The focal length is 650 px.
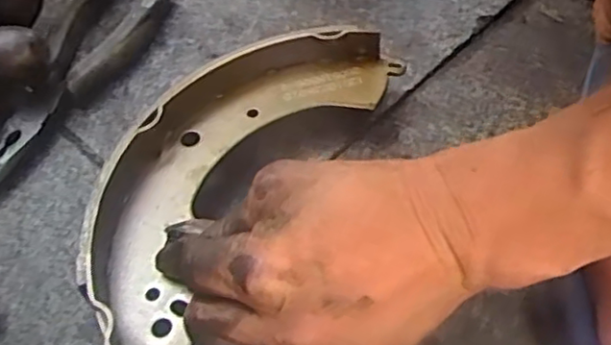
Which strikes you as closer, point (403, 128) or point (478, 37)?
point (403, 128)

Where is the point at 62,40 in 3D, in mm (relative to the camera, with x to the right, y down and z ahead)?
(-145, -79, 405)

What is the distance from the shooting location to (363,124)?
369 millimetres

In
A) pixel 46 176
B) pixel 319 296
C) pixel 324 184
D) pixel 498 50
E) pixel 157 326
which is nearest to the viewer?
pixel 319 296

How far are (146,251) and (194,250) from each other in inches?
2.24

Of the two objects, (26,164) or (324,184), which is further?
(26,164)

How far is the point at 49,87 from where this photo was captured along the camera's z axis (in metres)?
0.393

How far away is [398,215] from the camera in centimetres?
23.8

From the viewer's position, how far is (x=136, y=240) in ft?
1.013

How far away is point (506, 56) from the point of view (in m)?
0.397

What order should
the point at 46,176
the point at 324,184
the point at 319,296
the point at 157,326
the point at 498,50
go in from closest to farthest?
the point at 319,296 → the point at 324,184 → the point at 157,326 → the point at 46,176 → the point at 498,50

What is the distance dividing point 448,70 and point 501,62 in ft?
0.110

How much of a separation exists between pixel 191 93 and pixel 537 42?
0.712 feet

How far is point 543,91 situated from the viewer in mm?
374

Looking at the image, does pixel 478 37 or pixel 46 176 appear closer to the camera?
pixel 46 176

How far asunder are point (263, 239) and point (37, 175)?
192 millimetres

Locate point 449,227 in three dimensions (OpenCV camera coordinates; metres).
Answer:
(0.053, 0.020, 0.235)

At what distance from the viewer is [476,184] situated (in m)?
0.232

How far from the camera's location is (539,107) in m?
0.368

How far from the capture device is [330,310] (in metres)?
0.224

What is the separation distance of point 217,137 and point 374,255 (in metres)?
0.138

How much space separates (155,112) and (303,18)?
13.9 centimetres

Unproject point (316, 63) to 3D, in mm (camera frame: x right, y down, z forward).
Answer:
(6, -61, 364)
